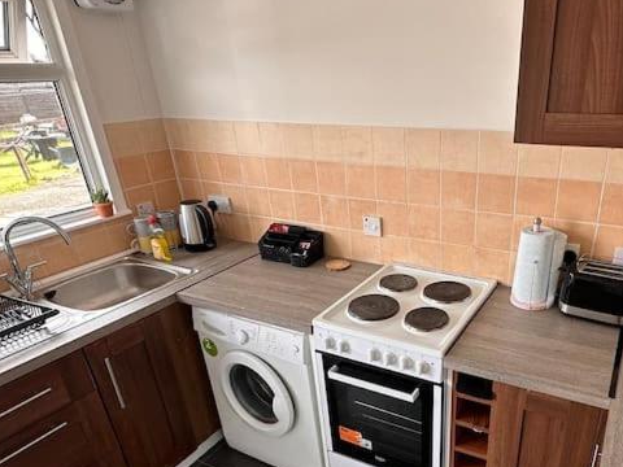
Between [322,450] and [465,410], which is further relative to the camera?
[322,450]

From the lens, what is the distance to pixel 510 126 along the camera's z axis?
1.62 meters

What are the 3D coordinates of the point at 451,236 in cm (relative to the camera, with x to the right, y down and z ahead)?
(58, 2, 187)

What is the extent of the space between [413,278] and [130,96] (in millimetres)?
1620

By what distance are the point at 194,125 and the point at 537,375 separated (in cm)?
203

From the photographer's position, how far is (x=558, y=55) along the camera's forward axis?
3.70 feet

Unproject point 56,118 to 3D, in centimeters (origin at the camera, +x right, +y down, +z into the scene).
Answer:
(-105, -46, 245)

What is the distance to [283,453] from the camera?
206cm

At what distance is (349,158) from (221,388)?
3.81 feet

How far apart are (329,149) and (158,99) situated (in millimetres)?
1026

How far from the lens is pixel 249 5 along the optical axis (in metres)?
2.20

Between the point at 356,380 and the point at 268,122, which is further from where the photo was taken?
the point at 268,122

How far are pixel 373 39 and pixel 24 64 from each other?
1413mm

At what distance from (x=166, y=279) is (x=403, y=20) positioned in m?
1.52

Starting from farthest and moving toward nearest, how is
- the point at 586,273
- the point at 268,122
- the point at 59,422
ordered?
the point at 268,122
the point at 59,422
the point at 586,273

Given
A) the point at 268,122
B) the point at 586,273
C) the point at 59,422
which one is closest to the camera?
the point at 586,273

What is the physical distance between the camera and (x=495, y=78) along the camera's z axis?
1.62 m

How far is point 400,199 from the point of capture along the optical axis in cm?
197

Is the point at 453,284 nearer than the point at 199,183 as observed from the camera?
Yes

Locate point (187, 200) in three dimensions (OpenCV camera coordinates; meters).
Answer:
(-0.61, -0.15, 2.76)

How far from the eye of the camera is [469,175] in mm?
1756

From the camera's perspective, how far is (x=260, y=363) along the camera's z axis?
75.4 inches

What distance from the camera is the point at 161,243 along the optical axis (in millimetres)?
2460
